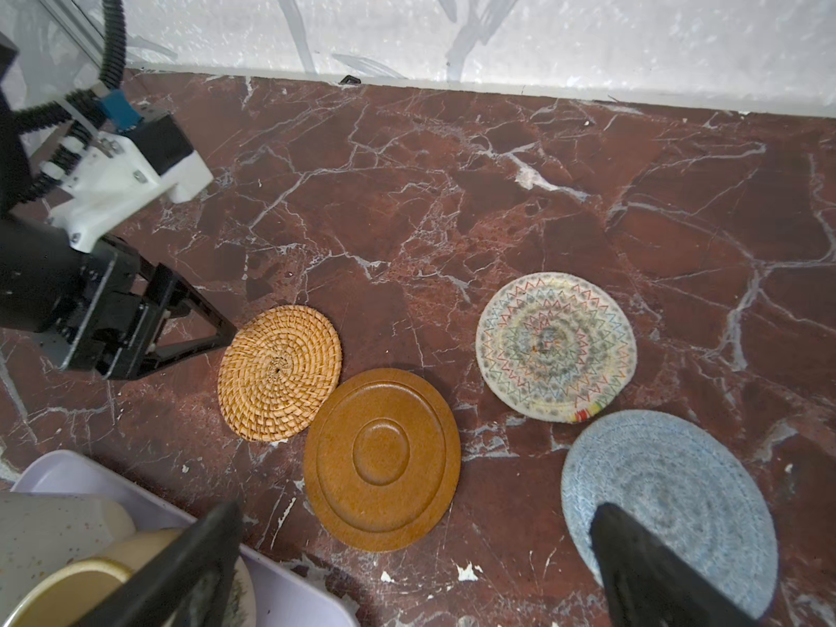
If the robot picked up the grey-blue coaster near <645, 462>, it would carry it to the cream woven spiral coaster near <279, 371> by moving it to the left in the frame.
Increasing the gripper's distance from the brown wooden coaster near <380, 464> requires a lateral move to the right.
